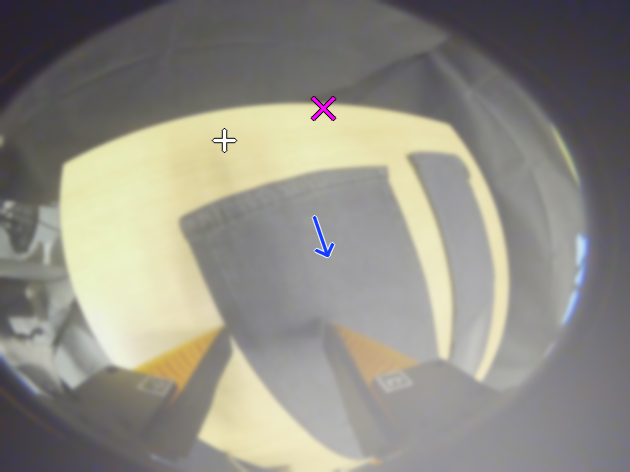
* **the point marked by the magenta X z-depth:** 26.3 centimetres
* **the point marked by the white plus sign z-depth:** 19.4 centimetres
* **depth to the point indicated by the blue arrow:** 19.8 centimetres
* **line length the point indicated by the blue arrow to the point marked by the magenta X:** 24.6 centimetres
